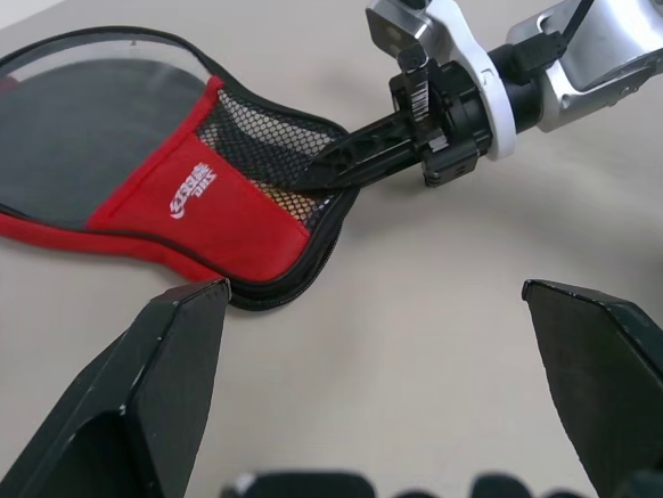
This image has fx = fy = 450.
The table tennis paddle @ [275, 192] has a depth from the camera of 266 millimeters.
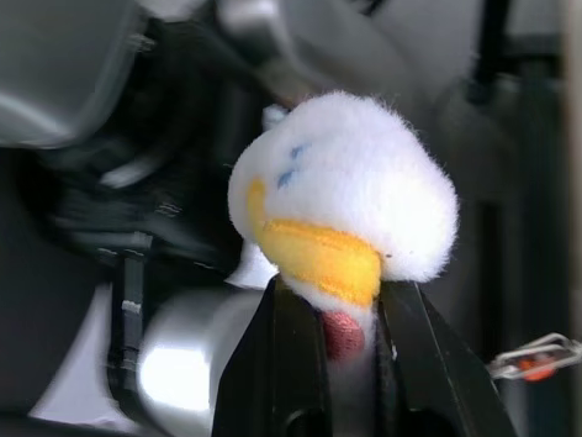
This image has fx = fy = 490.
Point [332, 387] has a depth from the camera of 72 millimeters.
